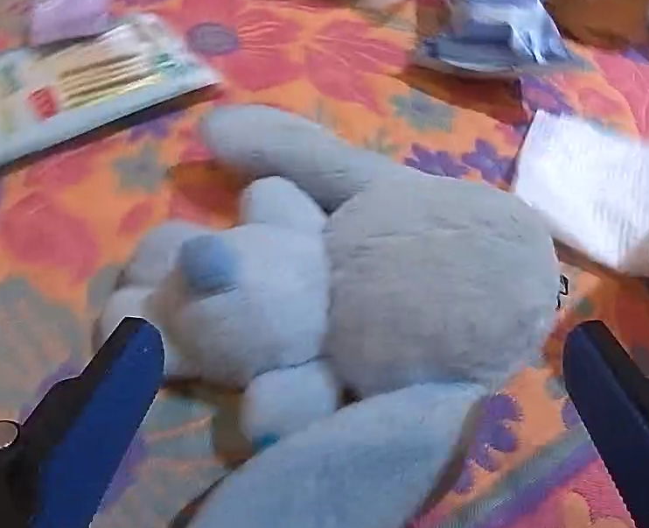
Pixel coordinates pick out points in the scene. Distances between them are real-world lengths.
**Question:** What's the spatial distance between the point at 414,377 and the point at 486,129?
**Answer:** 162 millimeters.

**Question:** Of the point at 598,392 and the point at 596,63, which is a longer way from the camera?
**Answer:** The point at 596,63.

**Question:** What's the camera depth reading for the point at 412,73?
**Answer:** 270 millimeters.

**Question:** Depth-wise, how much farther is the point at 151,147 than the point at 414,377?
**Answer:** 82 millimeters.

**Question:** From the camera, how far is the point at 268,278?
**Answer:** 136 millimeters.

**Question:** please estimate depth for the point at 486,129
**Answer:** 250 millimeters.

